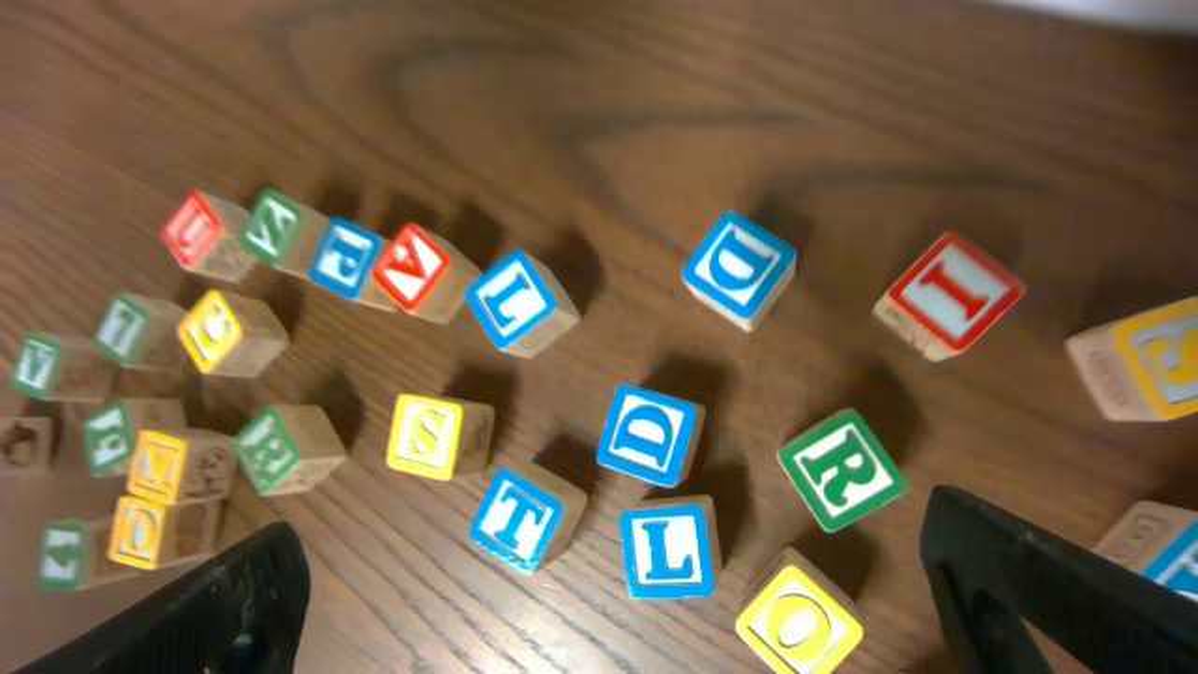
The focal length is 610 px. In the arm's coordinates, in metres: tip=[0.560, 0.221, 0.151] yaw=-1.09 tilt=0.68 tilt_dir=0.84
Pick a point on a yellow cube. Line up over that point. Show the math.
Yellow cube: at (184, 459)
Spot straight below the gripper: (691, 504)
Error right in the image ~ -0.234 m
Error up in the image ~ 0.014 m
Image right, in the arm's axes = (cos(yaw), sin(yaw)) = (cos(-1.09), sin(-1.09)) = (0.462, -0.887)
Image up, in the arm's axes = (-sin(yaw), cos(yaw)) = (0.887, 0.462)
Move = error right * image right + error up * image up = -0.234 * (0.462, -0.887) + 0.014 * (0.887, 0.462) = (-0.096, 0.214) m
New position = tip + move = (0.560, 0.221) + (-0.096, 0.214) = (0.464, 0.435) m
Distance to move = sqrt((-0.096)**2 + 0.214**2) = 0.235 m
Lined up before moving (within 0.02 m)? 0.235 >= 0.02, so no
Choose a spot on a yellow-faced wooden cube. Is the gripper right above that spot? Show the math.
Yellow-faced wooden cube: at (438, 446)
Spot straight below the gripper: (691, 504)
Error right in the image ~ -0.099 m
Error up in the image ~ 0.020 m
Image right, in the arm's axes = (cos(yaw), sin(yaw)) = (cos(-1.09), sin(-1.09)) = (0.462, -0.887)
Image up, in the arm's axes = (-sin(yaw), cos(yaw)) = (0.887, 0.462)
Move = error right * image right + error up * image up = -0.099 * (0.462, -0.887) + 0.020 * (0.887, 0.462) = (-0.028, 0.097) m
New position = tip + move = (0.560, 0.221) + (-0.028, 0.097) = (0.532, 0.318) m
Distance to move = sqrt((-0.028)**2 + 0.097**2) = 0.101 m
Lined up (within 0.02 m)? 0.101 >= 0.02, so no
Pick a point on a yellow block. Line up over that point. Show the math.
Yellow block: at (210, 328)
Spot straight below the gripper: (691, 504)
Error right in the image ~ -0.223 m
Error up in the image ~ 0.074 m
Image right, in the arm's axes = (cos(yaw), sin(yaw)) = (cos(-1.09), sin(-1.09)) = (0.462, -0.887)
Image up, in the arm's axes = (-sin(yaw), cos(yaw)) = (0.887, 0.462)
Move = error right * image right + error up * image up = -0.223 * (0.462, -0.887) + 0.074 * (0.887, 0.462) = (-0.037, 0.232) m
New position = tip + move = (0.560, 0.221) + (-0.037, 0.232) = (0.523, 0.453) m
Distance to move = sqrt((-0.037)**2 + 0.232**2) = 0.235 m
Lined up before moving (within 0.02 m)? 0.235 >= 0.02, so no
